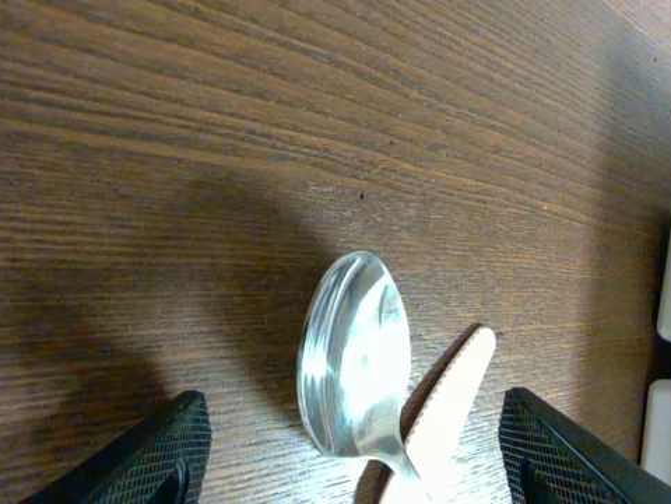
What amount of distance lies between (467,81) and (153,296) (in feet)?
0.393

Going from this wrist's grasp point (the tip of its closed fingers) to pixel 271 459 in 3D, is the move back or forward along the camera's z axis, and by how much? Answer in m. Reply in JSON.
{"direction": "forward", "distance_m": 0.019}

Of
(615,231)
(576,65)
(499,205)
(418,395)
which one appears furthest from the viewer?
(615,231)

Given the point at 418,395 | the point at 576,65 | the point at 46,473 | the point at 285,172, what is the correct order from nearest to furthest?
the point at 46,473 < the point at 285,172 < the point at 418,395 < the point at 576,65

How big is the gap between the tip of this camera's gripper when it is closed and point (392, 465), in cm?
4.3

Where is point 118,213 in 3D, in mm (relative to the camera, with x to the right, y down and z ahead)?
(-44, -8, 95)

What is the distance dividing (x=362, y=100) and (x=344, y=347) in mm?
70

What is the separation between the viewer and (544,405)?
0.080 meters

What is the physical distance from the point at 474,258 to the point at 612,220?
0.341 ft

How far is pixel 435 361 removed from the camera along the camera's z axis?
0.478ft

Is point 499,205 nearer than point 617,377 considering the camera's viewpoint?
Yes

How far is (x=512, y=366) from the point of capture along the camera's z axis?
0.554ft

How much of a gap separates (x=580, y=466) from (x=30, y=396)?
9.5 cm

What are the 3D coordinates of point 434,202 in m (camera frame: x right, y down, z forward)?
(0.032, -0.016, 0.144)

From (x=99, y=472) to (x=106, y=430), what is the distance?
35mm

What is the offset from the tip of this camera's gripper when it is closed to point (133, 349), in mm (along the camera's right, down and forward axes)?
(-46, -14, 1)

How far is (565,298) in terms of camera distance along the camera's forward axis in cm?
18.9

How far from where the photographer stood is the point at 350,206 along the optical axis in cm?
12.6

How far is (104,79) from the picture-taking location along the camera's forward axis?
93 millimetres

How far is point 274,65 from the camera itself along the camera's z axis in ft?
0.371

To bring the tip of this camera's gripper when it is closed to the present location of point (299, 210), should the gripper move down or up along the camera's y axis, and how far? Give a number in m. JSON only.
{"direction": "up", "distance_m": 0.045}

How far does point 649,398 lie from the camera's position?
0.761 feet

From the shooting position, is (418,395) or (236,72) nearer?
(236,72)

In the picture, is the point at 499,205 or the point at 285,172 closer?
the point at 285,172

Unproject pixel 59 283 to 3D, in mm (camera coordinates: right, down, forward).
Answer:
(-53, 6, 89)

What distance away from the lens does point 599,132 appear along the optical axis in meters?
0.202

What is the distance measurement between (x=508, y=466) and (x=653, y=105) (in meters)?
0.235
